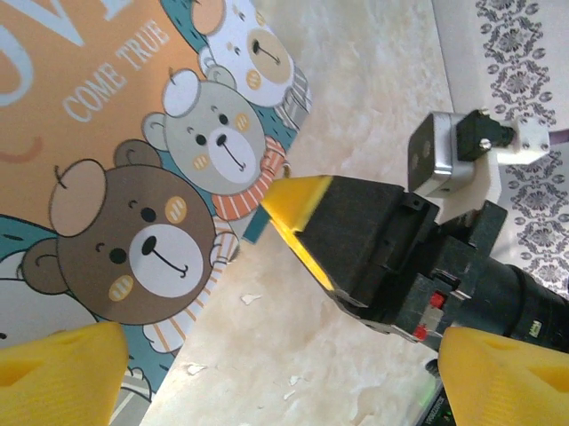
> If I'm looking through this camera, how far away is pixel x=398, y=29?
Its depth is about 40.7 centimetres.
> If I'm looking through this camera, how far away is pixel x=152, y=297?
Its depth is about 11.0 centimetres.
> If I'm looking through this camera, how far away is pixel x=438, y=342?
Its depth is about 15.9 centimetres.
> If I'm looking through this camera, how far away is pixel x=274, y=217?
Its depth is about 17.9 centimetres.
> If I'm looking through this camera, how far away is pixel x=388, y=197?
Its depth is about 17.1 centimetres.
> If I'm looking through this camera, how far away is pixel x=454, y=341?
Its depth is about 8.7 centimetres.
